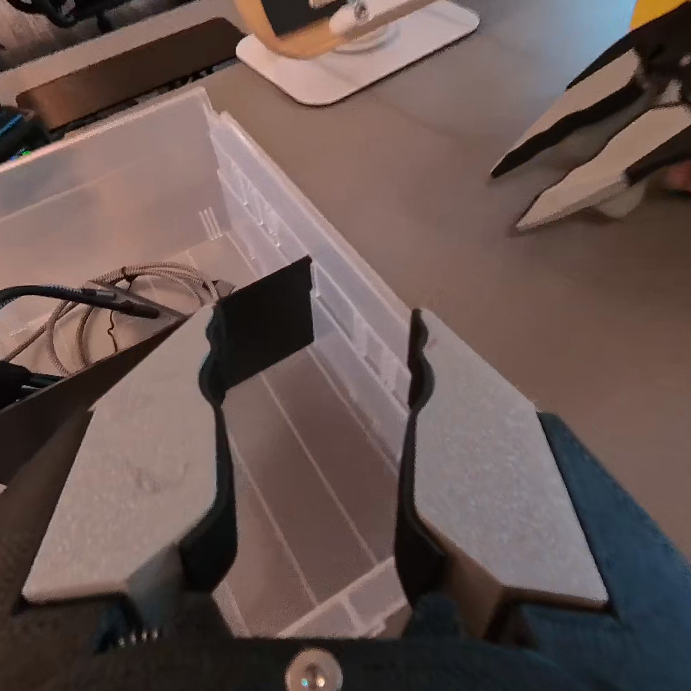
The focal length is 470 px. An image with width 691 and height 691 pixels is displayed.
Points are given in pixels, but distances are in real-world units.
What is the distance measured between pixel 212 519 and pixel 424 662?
0.115 ft

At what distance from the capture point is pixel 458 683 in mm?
50

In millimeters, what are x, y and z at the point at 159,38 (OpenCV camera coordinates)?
(-221, -359, 538)

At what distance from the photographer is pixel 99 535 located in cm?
6.6

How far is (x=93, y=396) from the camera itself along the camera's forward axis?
220 millimetres

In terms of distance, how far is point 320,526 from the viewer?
0.242 meters

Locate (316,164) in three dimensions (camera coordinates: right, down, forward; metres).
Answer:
(-0.029, -0.155, 0.401)

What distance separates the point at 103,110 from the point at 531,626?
564 millimetres

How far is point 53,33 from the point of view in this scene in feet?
7.302

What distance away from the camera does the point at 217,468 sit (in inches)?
3.06

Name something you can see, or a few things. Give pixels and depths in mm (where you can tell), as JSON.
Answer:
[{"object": "black divider", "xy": [268, 326], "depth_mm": 258}, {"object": "grey braided cable", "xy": [82, 333]}, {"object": "clear plastic bin", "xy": [364, 308]}]

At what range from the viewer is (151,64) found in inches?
19.99

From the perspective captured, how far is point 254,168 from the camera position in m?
0.258
